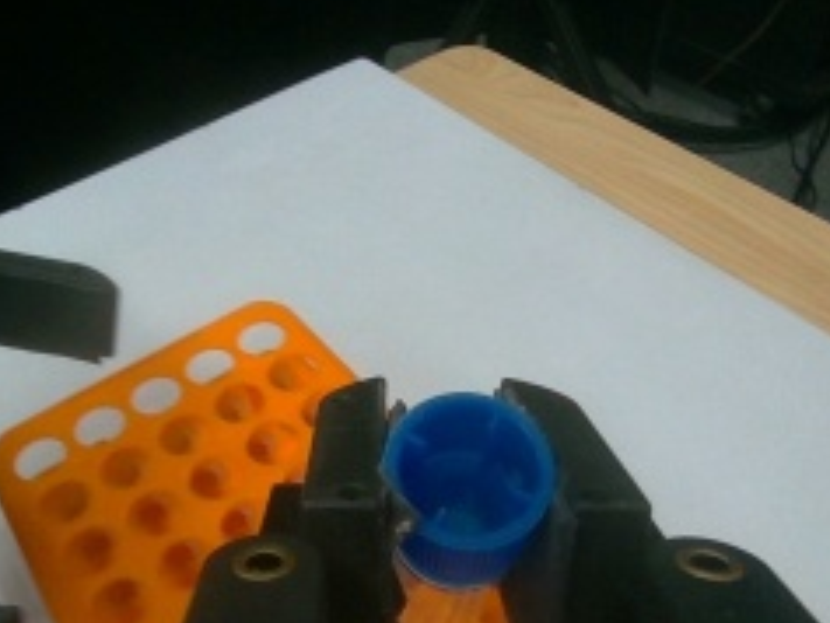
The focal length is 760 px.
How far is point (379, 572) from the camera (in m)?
0.077
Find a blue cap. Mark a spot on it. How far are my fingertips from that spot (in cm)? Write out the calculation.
Where the fingertips would meet: pixel (426, 449), depth ≈ 11.2 cm
Blue cap: pixel (467, 456), depth ≈ 9.2 cm
Forward = object depth - fingertip depth = 9.2 - 11.2 = -2.0 cm
Right of the fingertips ≈ 0.3 cm
Down from the fingertips ≈ 0.0 cm
Straight-line distance = sqrt(forward^2 + right^2 + down^2) = sqrt((-2.0)^2 + 0.3^2 + 0.0^2) = 2.0 cm
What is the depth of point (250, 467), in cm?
25.2
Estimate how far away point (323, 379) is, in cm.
27.4
